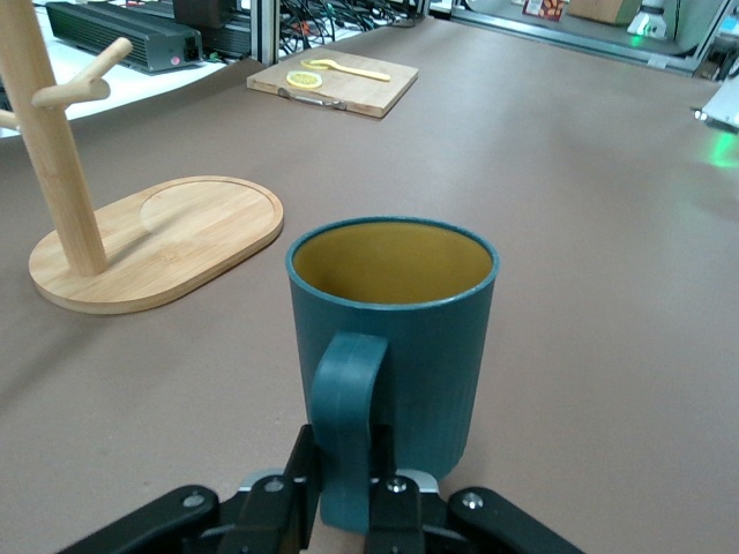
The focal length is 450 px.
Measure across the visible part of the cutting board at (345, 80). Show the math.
True span ≈ 24.1 cm
Opposite edges: (275, 65), (403, 94)
Apparent span = sqrt((403 - 275)^2 + (94 - 65)^2) = 131 px
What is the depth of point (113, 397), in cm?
26.1
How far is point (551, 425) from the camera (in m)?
0.29
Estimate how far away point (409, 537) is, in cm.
9.1
